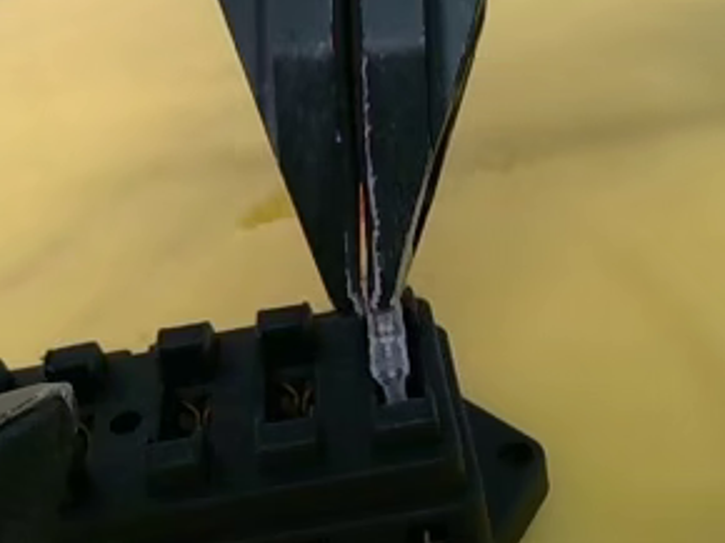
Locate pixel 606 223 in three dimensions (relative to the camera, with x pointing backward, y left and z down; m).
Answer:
(-0.195, -0.047, -0.009)

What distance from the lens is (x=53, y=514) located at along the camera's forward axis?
0.098m

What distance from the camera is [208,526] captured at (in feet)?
0.388

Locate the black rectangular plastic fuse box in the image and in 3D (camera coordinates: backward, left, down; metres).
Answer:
[263,491], at (-0.116, 0.012, 0.026)

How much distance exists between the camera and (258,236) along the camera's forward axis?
8.44 inches

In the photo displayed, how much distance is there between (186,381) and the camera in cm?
13.6

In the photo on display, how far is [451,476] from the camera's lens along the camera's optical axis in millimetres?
115

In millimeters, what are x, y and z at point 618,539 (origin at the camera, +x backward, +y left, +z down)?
(-135, -35, 37)

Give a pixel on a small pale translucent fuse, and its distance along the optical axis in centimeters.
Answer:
(386, 349), 12.3 centimeters

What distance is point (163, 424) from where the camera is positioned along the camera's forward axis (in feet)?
0.423

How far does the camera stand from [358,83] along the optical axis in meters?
0.112

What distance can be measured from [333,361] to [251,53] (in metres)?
0.043

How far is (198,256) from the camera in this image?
0.213 metres
